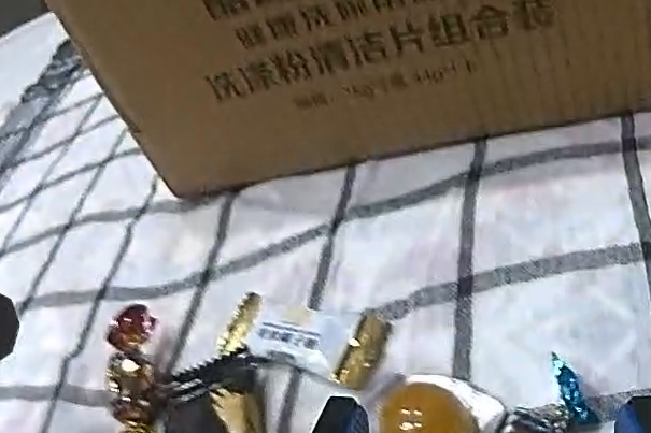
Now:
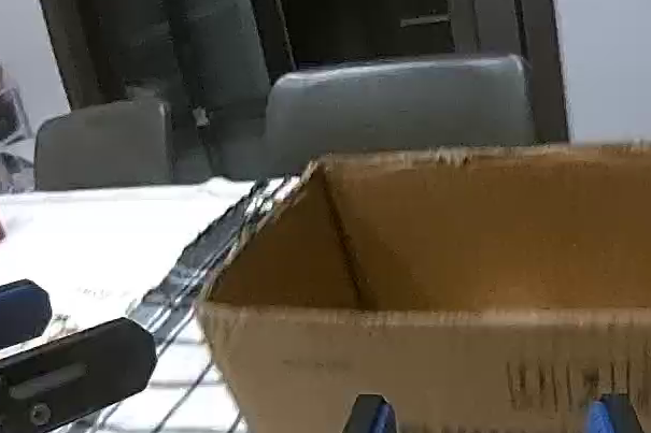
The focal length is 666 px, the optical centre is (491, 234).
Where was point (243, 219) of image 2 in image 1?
hidden
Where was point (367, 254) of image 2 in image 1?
out of view
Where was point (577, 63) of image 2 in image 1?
out of view
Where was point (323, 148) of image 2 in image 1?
out of view
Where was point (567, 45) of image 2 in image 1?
out of view
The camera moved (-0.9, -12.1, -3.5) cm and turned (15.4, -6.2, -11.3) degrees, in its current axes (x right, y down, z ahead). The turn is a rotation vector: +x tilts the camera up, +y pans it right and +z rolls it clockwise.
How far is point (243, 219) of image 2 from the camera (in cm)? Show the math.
In image 1: hidden, so can't triangulate
Estimated depth ~ 70.8 cm
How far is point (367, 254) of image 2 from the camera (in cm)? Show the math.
In image 1: out of view, so can't triangulate
Estimated depth ~ 40.4 cm
